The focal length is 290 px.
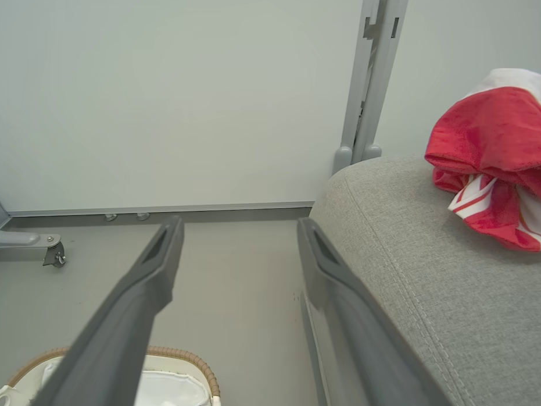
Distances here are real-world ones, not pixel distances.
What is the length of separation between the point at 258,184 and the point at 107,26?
1.530ft

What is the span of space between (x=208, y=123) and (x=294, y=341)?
0.477 m

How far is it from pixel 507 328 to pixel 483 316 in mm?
15

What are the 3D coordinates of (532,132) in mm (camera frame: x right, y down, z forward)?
(198, -54, 234)

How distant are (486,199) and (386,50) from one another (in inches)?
17.04

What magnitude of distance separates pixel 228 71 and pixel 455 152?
1.455 ft

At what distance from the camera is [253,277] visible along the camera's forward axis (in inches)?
24.89

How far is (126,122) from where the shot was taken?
1.981ft

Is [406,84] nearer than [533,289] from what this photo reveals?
No

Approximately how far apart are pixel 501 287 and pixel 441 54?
20.60 inches

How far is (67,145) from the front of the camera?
61.5cm

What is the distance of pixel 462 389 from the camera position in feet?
0.643

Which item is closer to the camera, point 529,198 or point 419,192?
point 529,198

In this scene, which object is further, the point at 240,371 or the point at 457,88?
the point at 457,88

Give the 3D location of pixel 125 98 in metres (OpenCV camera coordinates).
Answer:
(-0.312, -0.227, 0.574)

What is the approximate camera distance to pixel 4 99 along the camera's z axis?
0.534 meters

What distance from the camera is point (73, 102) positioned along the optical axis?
0.563 m

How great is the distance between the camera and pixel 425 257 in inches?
10.84

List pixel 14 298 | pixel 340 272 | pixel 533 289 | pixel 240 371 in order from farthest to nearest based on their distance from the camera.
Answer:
pixel 14 298, pixel 240 371, pixel 533 289, pixel 340 272

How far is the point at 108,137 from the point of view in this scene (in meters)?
0.617

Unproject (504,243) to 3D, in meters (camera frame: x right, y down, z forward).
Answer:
(0.193, 0.034, 0.256)

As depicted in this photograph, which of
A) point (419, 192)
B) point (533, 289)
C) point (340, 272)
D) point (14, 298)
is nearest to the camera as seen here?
point (340, 272)

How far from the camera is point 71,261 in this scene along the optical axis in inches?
26.00
